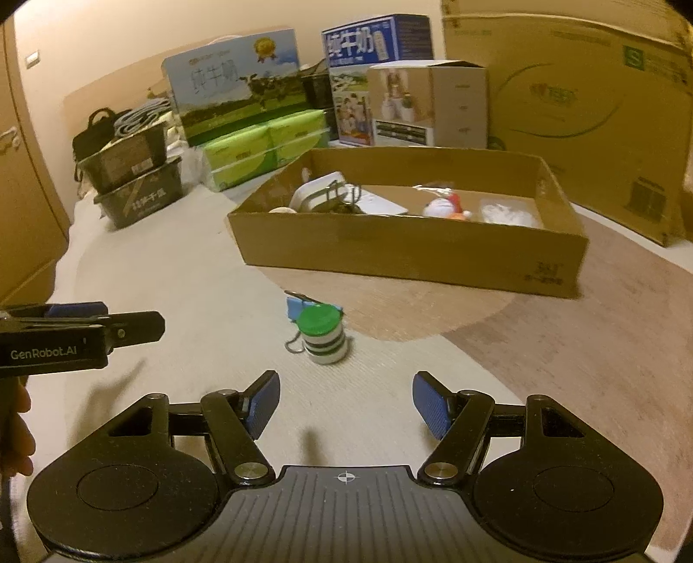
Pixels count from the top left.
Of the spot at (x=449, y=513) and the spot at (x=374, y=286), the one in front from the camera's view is the spot at (x=449, y=513).
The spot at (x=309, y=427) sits 19.9 centimetres from the camera.
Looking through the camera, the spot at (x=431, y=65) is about 32.3 centimetres away.
